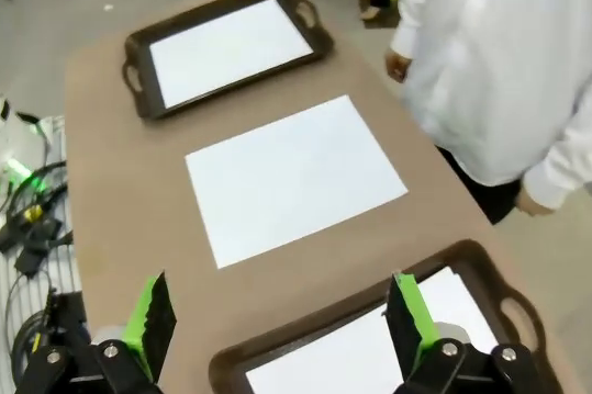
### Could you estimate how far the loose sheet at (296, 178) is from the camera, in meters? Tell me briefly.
The camera is separated from the loose sheet at (296, 178) by 0.600 m.

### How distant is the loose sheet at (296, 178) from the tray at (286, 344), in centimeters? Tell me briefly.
distance from the tray at (286, 344) to the loose sheet at (296, 178) is roughly 24.6 cm

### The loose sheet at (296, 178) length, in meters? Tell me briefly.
The real-world length of the loose sheet at (296, 178) comes to approximately 0.298 m.

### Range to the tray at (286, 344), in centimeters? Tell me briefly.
The z-distance from the camera to the tray at (286, 344) is 46.5 cm.

